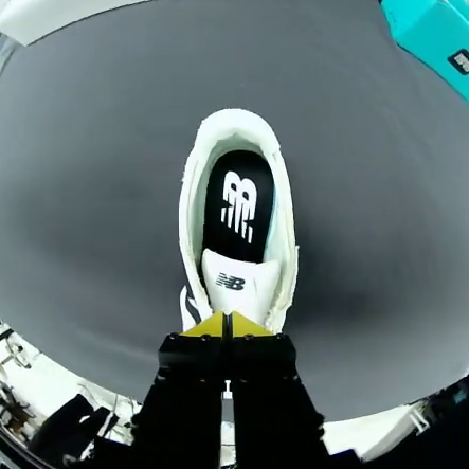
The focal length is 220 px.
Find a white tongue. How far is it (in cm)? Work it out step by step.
Position in the image: (241, 287)
Endpoints: (205, 282), (273, 293)
Apparent size = sqrt((273 - 205)^2 + (293 - 282)^2) = 69 px
Actual size: about 4.4 cm
Depth = focal length * actual size / apparent size = 220 * 4.4 / 69 = 14.0 cm
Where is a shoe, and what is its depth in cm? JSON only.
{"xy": [237, 230], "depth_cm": 19.2}
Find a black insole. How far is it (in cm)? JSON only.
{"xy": [239, 193], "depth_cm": 18.4}
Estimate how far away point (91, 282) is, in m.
0.25
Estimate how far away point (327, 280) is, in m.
0.24
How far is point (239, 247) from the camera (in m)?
0.19
